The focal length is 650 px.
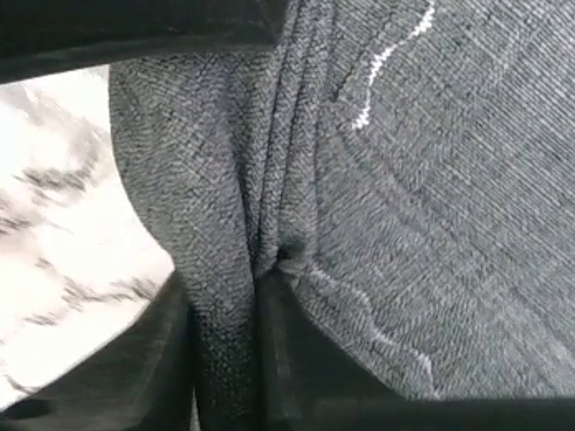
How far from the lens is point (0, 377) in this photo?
0.167 metres

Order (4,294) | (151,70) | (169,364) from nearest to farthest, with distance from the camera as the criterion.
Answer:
(169,364), (151,70), (4,294)

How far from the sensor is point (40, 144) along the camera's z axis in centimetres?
14.7

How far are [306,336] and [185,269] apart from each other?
3.1cm

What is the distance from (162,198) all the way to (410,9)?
0.197 feet

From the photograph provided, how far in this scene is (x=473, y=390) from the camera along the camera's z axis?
15.5 centimetres

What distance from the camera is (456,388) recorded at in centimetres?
15.5

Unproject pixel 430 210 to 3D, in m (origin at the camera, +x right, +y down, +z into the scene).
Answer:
(0.030, -0.001, 0.140)

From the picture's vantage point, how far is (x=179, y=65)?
0.115 metres

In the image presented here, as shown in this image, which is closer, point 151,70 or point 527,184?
point 151,70

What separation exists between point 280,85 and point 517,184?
5.4 cm

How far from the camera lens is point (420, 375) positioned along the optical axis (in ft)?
0.502

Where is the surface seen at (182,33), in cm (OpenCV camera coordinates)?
(-1.7, -2.9, 10.1)

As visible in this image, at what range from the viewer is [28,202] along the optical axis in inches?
5.95

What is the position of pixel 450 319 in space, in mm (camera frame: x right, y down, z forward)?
(36, 23, 147)

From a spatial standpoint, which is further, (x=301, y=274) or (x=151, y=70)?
(x=301, y=274)

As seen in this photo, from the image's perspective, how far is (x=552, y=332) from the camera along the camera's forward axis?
0.491ft

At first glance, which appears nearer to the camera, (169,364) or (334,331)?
(169,364)

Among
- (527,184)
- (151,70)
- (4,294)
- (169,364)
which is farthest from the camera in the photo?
(4,294)

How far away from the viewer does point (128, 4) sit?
0.094m

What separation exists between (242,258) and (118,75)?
1.66 inches

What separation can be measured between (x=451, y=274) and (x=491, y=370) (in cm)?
2.7

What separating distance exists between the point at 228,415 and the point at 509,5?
95 millimetres
